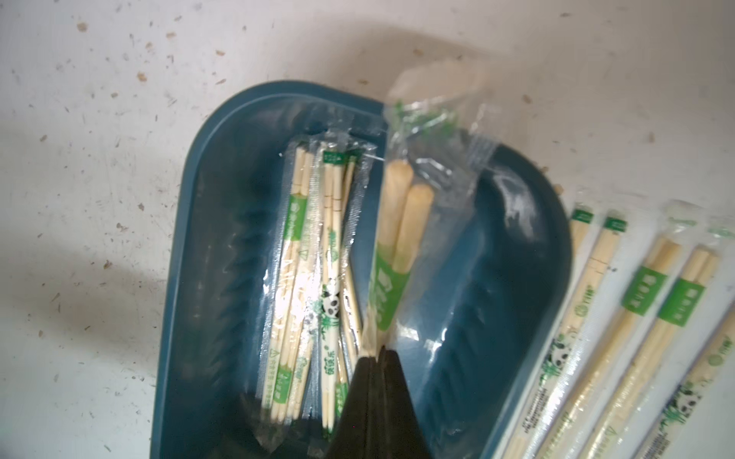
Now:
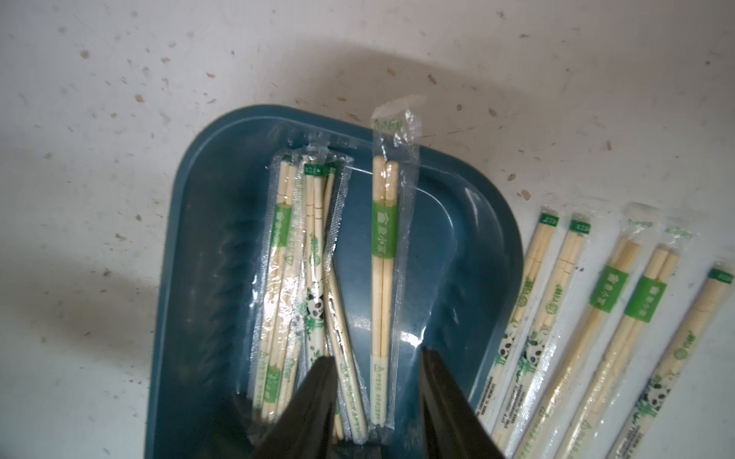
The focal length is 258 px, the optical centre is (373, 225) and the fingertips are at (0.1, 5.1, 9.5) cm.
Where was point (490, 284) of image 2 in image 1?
[526, 285]
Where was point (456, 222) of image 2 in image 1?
[484, 216]
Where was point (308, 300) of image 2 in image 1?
[323, 297]
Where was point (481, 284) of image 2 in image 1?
[514, 284]
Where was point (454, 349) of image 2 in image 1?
[481, 352]
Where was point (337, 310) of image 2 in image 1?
[352, 308]
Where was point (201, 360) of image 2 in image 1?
[209, 359]
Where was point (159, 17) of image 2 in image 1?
out of view
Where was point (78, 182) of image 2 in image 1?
[76, 168]
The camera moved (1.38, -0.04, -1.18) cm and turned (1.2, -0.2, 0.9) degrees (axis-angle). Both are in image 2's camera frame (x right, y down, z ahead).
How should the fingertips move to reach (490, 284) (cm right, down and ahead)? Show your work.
In image 1: (526, 285)
Lens distortion: small
Without the rotation = (526, 285) rotated by (-1.2, 0.2, -0.9) degrees = (529, 288)
Shift in x = 529 − 490 = 39 px
Pixels from centre = 529 − 373 = 156 px
Depth = (focal length × move right − pixels from centre × move ahead) / shift = (258 × 1.38 − 156 × (-1.18)) / 39 = (356.04 − (-184.08)) / 39 = 540.12 / 39 = 13.8 cm
Right of the camera ≈ 6.3 cm
Down from the camera ≈ 3.0 cm
Offset = (right, down, depth) − fingertips = (6.3, 3.0, 13.8) − (0.1, 5.1, 9.5) = (6.2, -2.1, 4.3) cm
Between the fingers? no
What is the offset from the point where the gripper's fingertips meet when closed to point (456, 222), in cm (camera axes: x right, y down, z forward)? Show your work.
In image 1: (484, 216)
Lens distortion: small
Without the rotation = (484, 216) rotated by (-1.2, 0.2, -0.9) degrees = (485, 220)
Shift in x = 485 − 456 = 29 px
Pixels from centre = 485 − 373 = 112 px
Depth = (focal length × move right − pixels from centre × move ahead) / shift = (258 × 1.38 − 112 × (-1.18)) / 29 = (356.04 − (-132.16)) / 29 = 488.2 / 29 = 16.8 cm
Right of the camera = (x − centre x) × depth / focal length = (456 − 373) × 16.8 / 258 = 5.4 cm
Down from the camera = (y − centre y) × depth / focal length = (222 − 225) × 16.8 / 258 = -0.2 cm
Offset = (right, down, depth) − fingertips = (5.4, -0.2, 16.8) − (0.1, 5.1, 9.5) = (5.3, -5.3, 7.3) cm
Between the fingers? no
